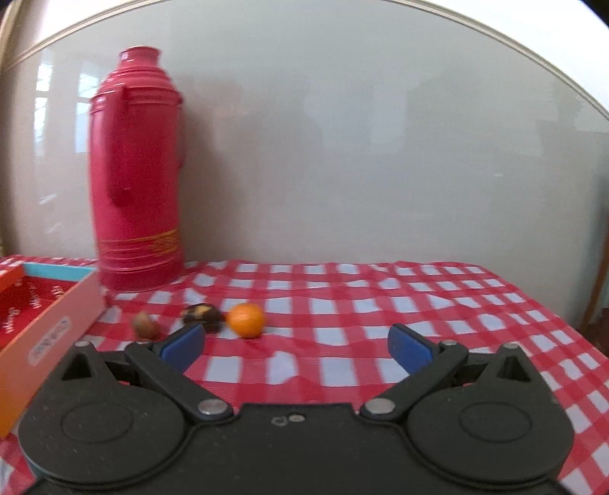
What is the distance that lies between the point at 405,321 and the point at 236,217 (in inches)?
12.66

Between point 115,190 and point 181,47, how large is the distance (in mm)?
309

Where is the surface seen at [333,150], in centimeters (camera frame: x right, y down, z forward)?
(6.1, -18.2, 45.2)

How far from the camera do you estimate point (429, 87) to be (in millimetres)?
414

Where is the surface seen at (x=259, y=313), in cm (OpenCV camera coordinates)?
(-3.7, 5.5, 27.8)

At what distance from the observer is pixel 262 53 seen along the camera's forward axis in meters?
0.391

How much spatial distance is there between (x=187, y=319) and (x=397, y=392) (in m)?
0.254

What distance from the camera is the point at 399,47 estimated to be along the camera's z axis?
38.9cm

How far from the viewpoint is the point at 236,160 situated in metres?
0.450

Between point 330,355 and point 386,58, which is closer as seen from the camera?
point 330,355

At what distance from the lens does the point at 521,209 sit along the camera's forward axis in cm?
49.2

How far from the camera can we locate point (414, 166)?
0.463 meters

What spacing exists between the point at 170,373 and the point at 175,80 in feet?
1.672

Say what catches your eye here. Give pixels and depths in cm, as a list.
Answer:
- brown fruit [145,324]: 25.3 cm
- flask [135,171]: 30.7 cm
- loose mandarin [246,319]: 27.1 cm
- dark mottled fruit [202,314]: 26.9 cm

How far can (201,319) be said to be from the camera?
10.56 inches

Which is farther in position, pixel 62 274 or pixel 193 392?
pixel 62 274

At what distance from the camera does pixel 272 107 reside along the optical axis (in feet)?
1.392

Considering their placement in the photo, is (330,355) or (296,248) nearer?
(330,355)
